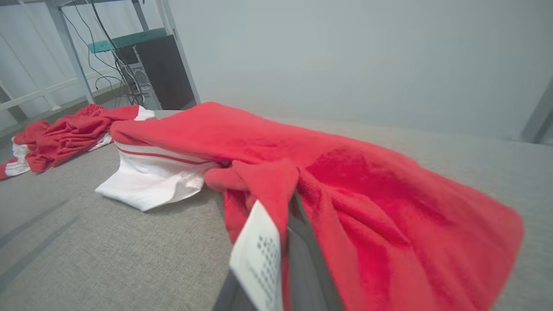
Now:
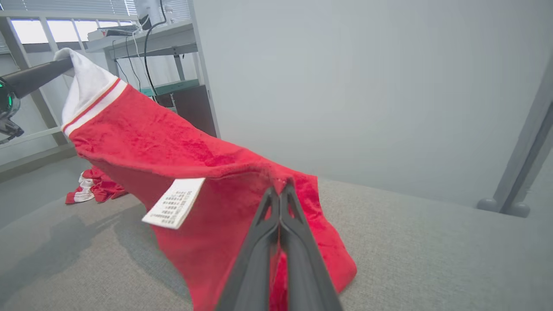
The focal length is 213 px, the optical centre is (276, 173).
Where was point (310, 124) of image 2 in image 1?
[305, 58]
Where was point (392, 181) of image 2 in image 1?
[404, 122]
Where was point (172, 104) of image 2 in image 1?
[137, 59]
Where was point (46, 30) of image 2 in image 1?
out of view
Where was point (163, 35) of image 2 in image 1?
out of view
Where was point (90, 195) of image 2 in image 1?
[26, 165]
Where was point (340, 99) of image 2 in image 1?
[343, 19]
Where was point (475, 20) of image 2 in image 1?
out of view
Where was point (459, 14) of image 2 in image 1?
out of view
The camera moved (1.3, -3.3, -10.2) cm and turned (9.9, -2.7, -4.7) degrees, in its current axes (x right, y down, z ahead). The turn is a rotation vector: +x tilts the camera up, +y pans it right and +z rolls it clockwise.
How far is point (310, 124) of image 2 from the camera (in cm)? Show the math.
Match in image 1: (305, 58)
Lens distortion: small
Without the rotation = (305, 58) rotated by (-9.9, 2.7, 4.7) degrees = (320, 104)
Disparity in y = 104 - 124 = -20 px
Pixels from centre = 104 - 173 = -69 px
Depth = (focal length × move down - pixels from centre × move ahead) / disparity = (213 × (-3.3) - (-69) × (-10.2)) / (-20) = (-702.9 - 703.8) / (-20) = -1406.7 / (-20) = 70.3 cm
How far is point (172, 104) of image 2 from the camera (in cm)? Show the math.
Match in image 1: (137, 59)
Lens distortion: small
Without the rotation = (137, 59) rotated by (-9.9, 2.7, 4.7) degrees = (168, 96)
Disparity in y = 96 - 104 = -8 px, too small to triangulate
Depth by eye ≈ 137.7 cm
